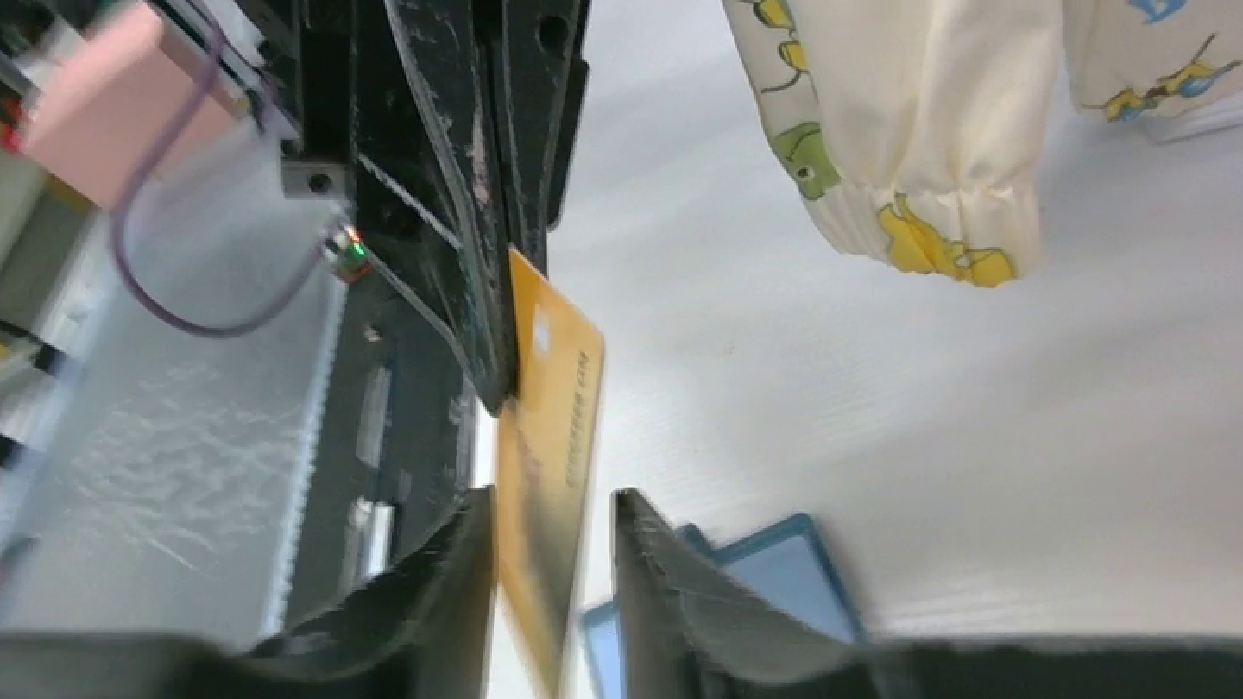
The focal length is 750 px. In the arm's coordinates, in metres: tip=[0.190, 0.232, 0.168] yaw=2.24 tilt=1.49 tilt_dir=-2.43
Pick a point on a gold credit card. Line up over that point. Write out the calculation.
Gold credit card: at (546, 418)
Spot straight below the gripper: (552, 500)
Gap right in the image ~ 0.006 m
Gap up in the image ~ 0.011 m
Image right, in the arm's axes = (cos(yaw), sin(yaw)) = (cos(2.24), sin(2.24)) = (-0.620, 0.784)
Image up, in the arm's axes = (-sin(yaw), cos(yaw)) = (-0.784, -0.620)
Move = gap right * image right + gap up * image up = 0.006 * (-0.620, 0.784) + 0.011 * (-0.784, -0.620) = (-0.012, -0.002) m
New position = tip + move = (0.190, 0.232) + (-0.012, -0.002) = (0.178, 0.230) m
Length of the move = sqrt((-0.012)**2 + (-0.002)**2) = 0.012 m
Lined up before the move (within 0.02 m)? 0.012 < 0.02, so yes
